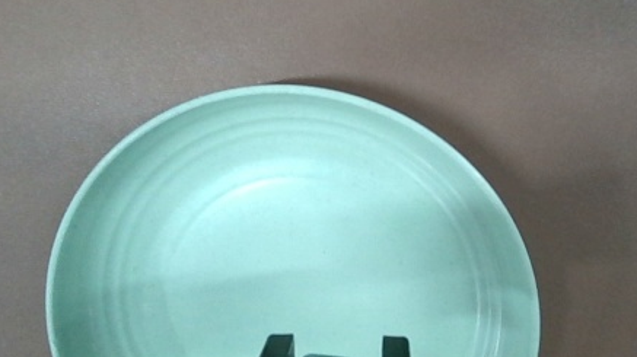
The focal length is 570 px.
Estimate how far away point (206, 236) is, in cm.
24.2
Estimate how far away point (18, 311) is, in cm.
26.2
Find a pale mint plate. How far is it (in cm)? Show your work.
Position in the image: (261, 210)
Opposite edges: (53, 254), (528, 258)
Apparent size = sqrt((528 - 53)**2 + (258 - 254)**2) = 475 px
True size ~ 18.8 cm
Depth = focal length * true size / apparent size = 570 * 18.8 / 475 = 22.6 cm
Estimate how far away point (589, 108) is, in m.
0.23
